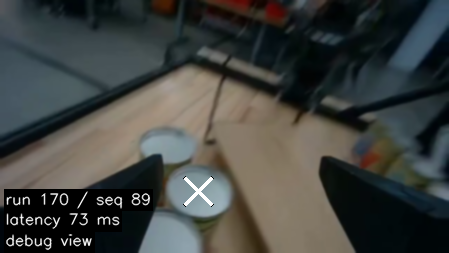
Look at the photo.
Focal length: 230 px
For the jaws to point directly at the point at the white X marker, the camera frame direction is down.
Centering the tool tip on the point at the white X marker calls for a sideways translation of 38 millimeters left.
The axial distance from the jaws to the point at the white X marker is 101 millimeters.
